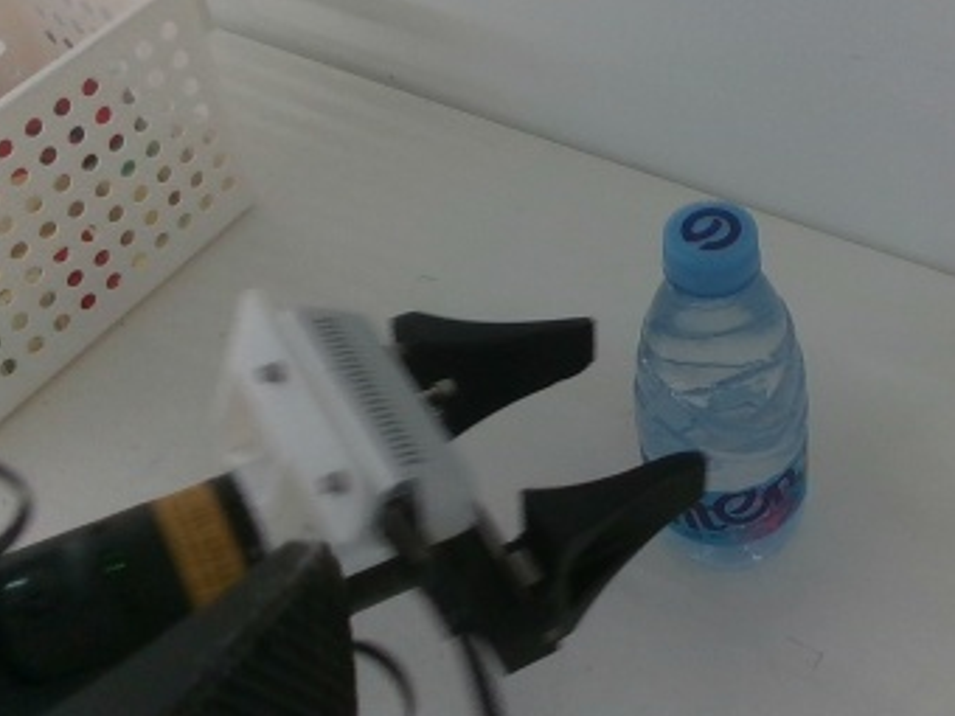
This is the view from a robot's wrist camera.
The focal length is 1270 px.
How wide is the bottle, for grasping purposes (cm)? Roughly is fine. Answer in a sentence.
The estimated width of the bottle is 6 centimetres.
